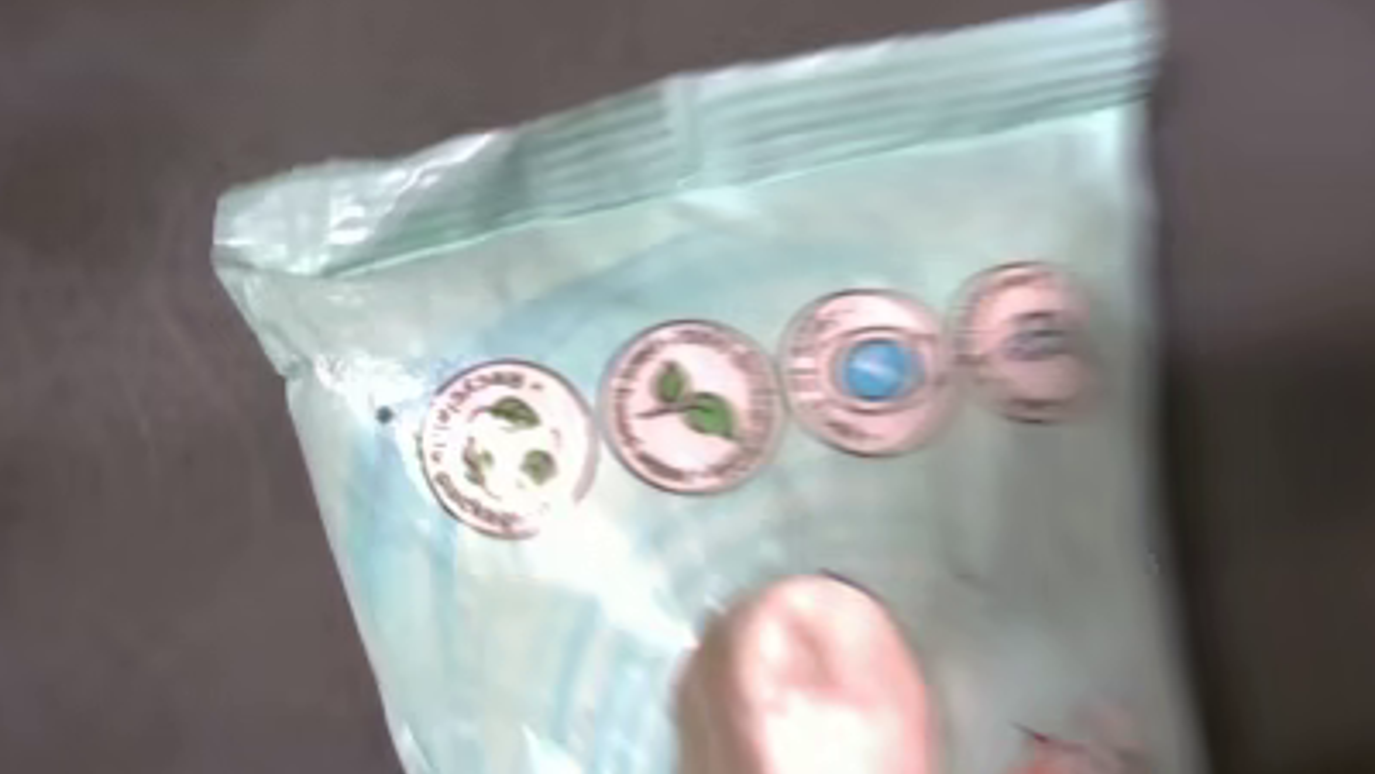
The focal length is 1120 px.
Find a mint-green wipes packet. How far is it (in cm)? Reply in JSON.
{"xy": [709, 338], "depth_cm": 11.2}
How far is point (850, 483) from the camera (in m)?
0.114
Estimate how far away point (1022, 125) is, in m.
0.115
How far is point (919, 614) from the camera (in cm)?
11.4
